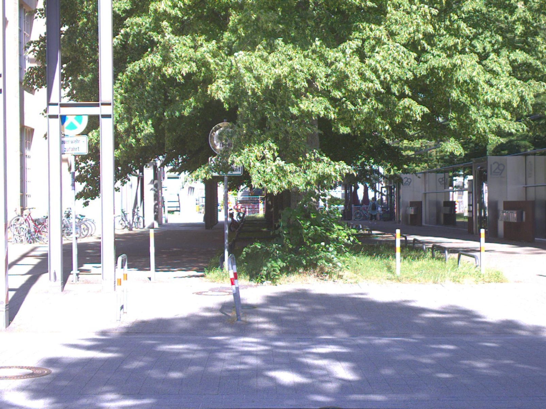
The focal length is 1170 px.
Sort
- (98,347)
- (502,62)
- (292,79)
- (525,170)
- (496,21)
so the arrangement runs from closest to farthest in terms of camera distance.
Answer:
(98,347) < (292,79) < (502,62) < (496,21) < (525,170)

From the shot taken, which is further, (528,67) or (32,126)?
(32,126)

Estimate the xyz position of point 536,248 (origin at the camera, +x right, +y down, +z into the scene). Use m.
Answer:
(6.98, 1.17, 30.86)

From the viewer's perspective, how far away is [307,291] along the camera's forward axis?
19.3 metres

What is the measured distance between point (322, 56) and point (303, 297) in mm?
3756

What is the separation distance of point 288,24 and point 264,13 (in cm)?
51

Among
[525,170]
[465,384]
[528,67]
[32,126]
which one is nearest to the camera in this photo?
[465,384]

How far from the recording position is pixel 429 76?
20.2 meters

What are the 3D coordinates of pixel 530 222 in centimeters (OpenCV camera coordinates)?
(782, 55, 3532)

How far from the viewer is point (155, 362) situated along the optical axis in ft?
37.4

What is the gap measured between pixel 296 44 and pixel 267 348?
291 inches

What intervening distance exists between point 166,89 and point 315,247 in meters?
4.04

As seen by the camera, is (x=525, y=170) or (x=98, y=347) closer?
(x=98, y=347)

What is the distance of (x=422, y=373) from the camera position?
1087 cm

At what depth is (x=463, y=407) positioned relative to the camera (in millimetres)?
9098

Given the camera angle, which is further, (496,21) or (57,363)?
(496,21)

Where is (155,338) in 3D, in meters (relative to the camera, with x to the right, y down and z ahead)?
(-1.39, 1.57, 13.84)

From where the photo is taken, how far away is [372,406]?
30.2 feet

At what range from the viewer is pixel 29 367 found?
11046 mm

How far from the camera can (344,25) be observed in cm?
1860

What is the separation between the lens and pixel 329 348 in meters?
13.0

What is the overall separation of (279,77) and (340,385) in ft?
27.0

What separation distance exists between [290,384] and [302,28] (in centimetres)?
880
